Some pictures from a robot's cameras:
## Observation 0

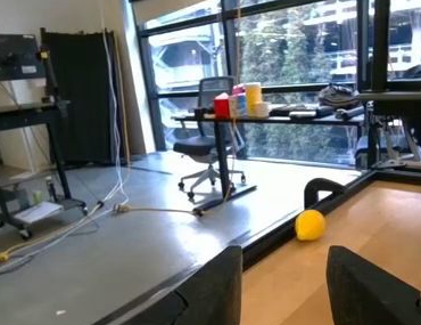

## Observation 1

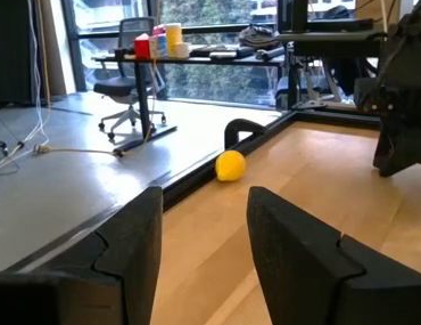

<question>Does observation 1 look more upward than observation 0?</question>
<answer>no</answer>
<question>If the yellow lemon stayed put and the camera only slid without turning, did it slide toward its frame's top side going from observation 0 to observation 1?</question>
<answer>no</answer>
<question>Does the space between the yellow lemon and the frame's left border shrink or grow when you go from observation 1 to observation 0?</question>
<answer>grow</answer>
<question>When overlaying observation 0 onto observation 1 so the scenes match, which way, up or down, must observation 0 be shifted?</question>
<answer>up</answer>
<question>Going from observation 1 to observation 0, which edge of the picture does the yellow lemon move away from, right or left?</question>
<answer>left</answer>
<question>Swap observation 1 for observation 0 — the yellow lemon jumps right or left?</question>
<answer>right</answer>
